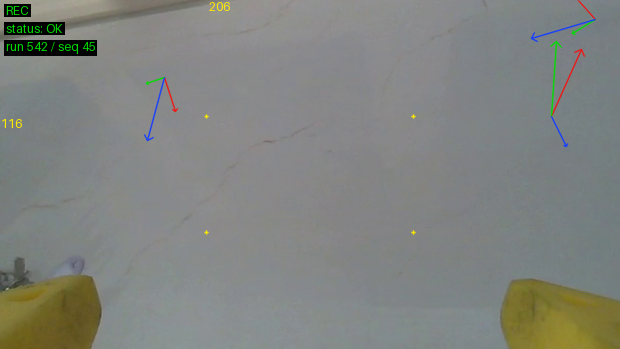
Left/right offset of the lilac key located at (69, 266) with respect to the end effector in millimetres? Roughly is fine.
Looks like 199mm left.
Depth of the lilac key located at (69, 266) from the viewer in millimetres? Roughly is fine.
Looks like 351mm.
